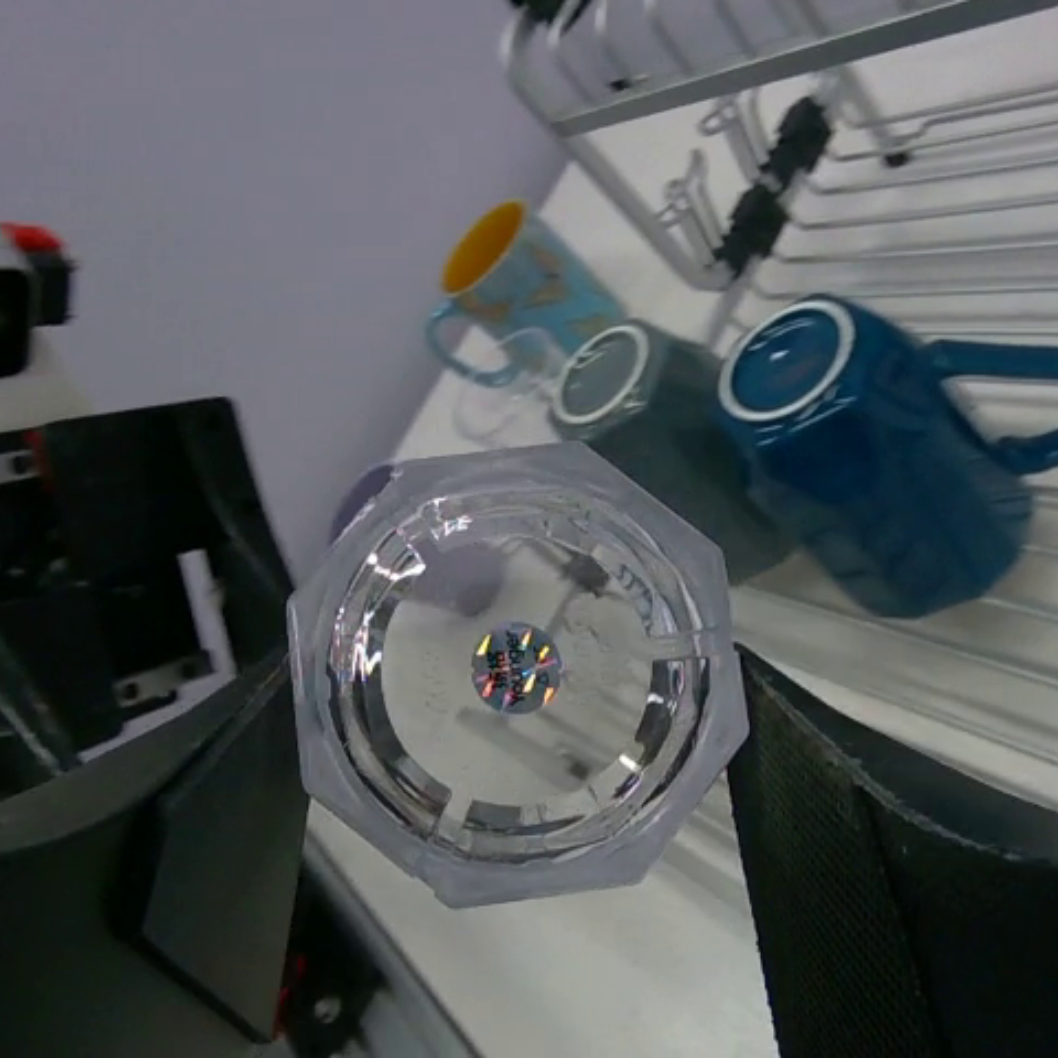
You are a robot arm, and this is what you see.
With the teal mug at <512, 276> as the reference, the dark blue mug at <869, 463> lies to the right in the picture.
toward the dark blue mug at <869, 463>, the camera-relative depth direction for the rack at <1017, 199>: closer
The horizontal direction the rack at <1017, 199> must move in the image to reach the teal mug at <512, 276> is left.
